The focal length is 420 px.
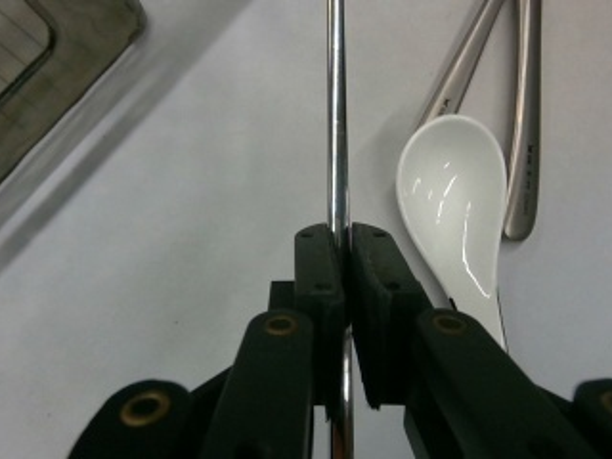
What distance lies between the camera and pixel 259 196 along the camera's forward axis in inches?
6.67

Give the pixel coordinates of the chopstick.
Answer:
(337, 134)

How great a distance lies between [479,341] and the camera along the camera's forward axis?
0.07 m

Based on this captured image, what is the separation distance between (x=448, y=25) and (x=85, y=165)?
16.4cm

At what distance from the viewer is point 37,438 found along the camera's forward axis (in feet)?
0.51

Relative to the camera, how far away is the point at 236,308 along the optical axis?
164 millimetres

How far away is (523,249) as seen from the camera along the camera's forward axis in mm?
170

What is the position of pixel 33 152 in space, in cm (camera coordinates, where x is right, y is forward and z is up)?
(-11.0, 16.7, 3.1)

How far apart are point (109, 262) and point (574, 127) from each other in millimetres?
201

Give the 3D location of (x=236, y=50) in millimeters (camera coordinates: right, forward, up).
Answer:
(-30, 175, 76)

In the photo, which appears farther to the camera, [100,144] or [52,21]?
[100,144]

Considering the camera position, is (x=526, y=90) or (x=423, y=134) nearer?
(x=423, y=134)

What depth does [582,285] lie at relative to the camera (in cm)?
16.9

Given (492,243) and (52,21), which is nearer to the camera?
(52,21)

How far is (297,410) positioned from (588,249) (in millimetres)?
168

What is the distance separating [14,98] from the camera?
0.456 ft

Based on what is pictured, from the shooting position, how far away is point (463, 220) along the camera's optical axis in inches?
6.27
